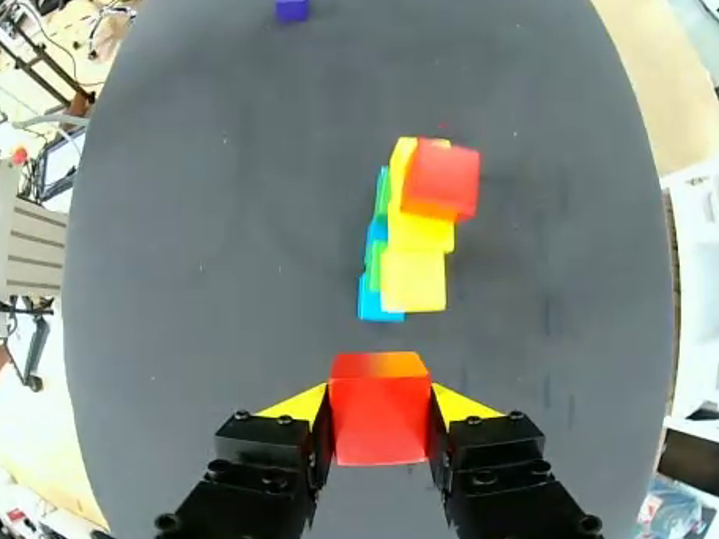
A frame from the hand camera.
[request] At what distance from the camera does pixel (155, 215) appear?
A: 37.9 cm B: 24.8 cm C: 57.9 cm
[reply] B
[request] Which has the larger depth value, the red cube located at (377, 407) or pixel (182, 342)?
A: pixel (182, 342) B: the red cube located at (377, 407)
[reply] A
[request] Camera-to-pixel (376, 345) range?
A: 13.4 cm B: 24.7 cm
[reply] B
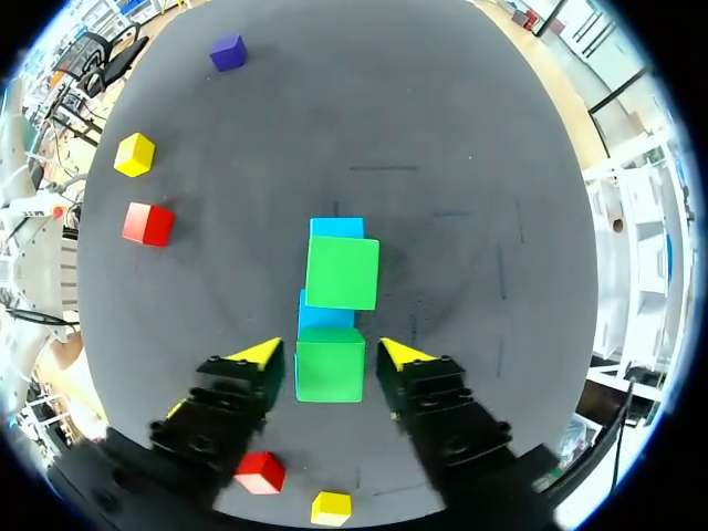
[request] At what distance from the camera does pixel (474, 104) appear?
A: 8.4 cm B: 16.5 cm
[reply] B
[request] Which has the larger depth value, pixel (497, 90) or pixel (291, 388)?
A: pixel (291, 388) B: pixel (497, 90)
[reply] B
[request] Camera-to-pixel (506, 178) range?
A: 2.6 cm B: 8.7 cm C: 4.8 cm D: 16.0 cm
[reply] D
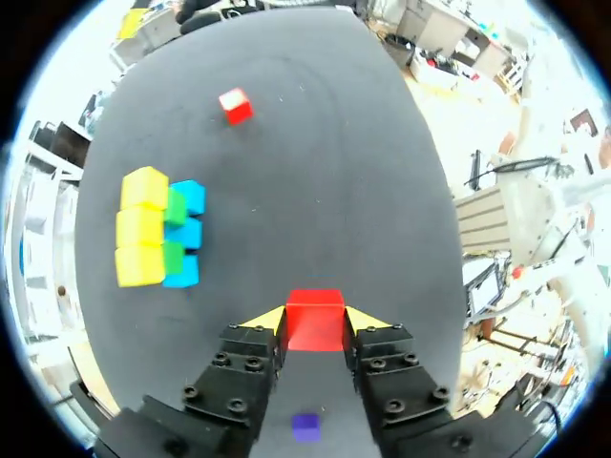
[request] At what distance from the camera does the red cube located at (315, 320) appear?
A: 2.8 cm B: 5.3 cm C: 10.2 cm
[reply] C
[request] Which has the larger depth value, pixel (346, 253) or pixel (290, 321)?
A: pixel (346, 253) B: pixel (290, 321)
[reply] A
[request] Camera-to-pixel (291, 389) range?
A: 9.0 cm B: 17.7 cm
[reply] B
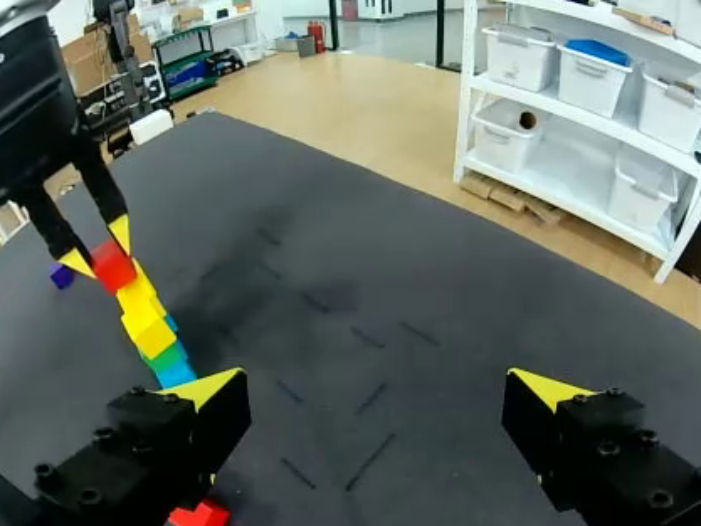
[request] At what distance from the camera does the loose red cube located at (202, 520) appear?
A: 37.7 cm B: 76.5 cm C: 18.6 cm D: 155.0 cm
[reply] C
[request] Which has the larger depth value, pixel (337, 0) or pixel (624, 372)?
A: pixel (337, 0) B: pixel (624, 372)
[reply] A
[request] Camera-to-pixel (251, 461) range?
A: 15.5 cm B: 24.7 cm
[reply] B
